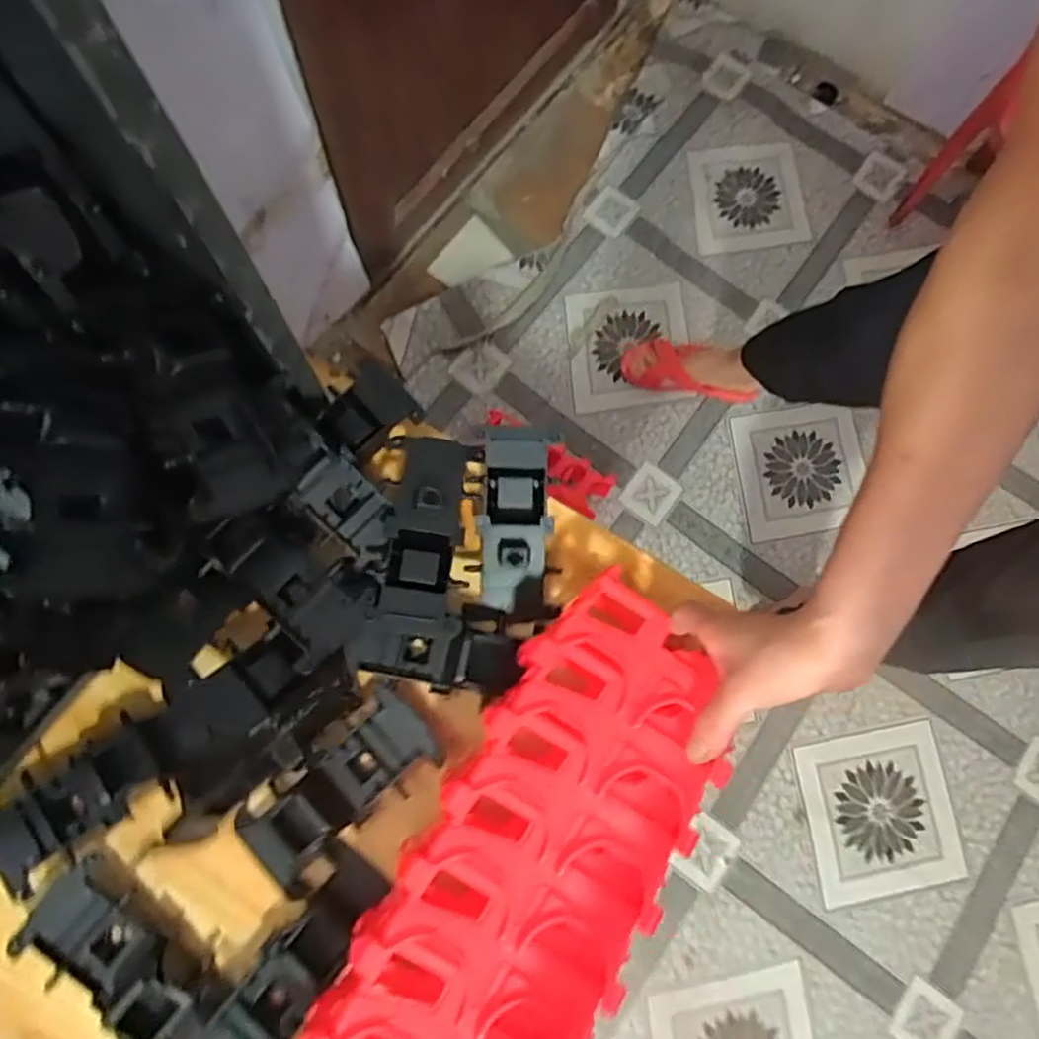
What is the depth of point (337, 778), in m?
0.453
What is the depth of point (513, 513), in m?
0.499
